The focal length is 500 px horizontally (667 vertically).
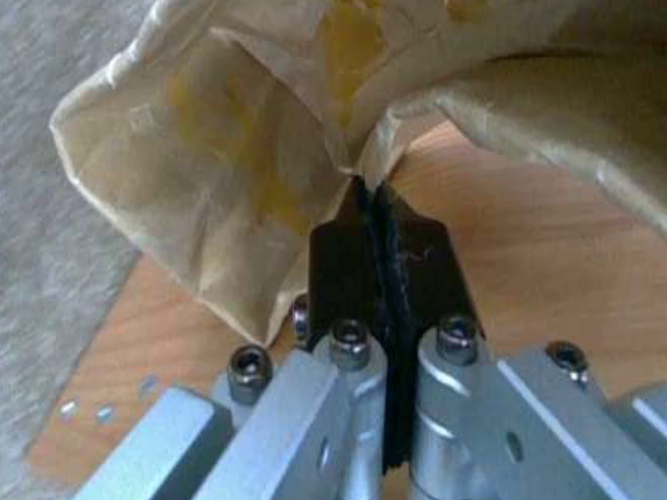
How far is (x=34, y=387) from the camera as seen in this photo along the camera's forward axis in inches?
8.85

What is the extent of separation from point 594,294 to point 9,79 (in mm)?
247

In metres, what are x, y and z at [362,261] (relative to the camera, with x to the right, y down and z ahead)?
(0.007, 0.002, 0.118)

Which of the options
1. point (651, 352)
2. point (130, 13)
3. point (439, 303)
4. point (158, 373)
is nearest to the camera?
point (439, 303)

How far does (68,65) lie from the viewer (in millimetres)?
247

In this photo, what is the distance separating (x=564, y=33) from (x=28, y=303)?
22.9 centimetres

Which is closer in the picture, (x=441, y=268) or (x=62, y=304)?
(x=441, y=268)

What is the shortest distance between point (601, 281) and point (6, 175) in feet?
0.783

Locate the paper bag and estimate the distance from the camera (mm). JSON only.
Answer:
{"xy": [367, 50], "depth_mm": 142}

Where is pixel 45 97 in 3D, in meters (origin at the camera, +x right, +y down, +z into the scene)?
(-0.139, -0.055, 0.234)

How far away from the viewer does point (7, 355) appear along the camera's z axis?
0.216 metres

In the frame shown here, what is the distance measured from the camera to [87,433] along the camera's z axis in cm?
21.6

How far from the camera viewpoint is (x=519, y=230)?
168mm

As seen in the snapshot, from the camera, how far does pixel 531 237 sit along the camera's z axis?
0.165 metres

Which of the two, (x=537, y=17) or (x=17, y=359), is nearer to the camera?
(x=537, y=17)

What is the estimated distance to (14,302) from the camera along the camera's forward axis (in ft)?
0.721

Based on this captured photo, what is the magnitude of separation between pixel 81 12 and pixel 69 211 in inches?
3.23

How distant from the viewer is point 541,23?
12.3 cm
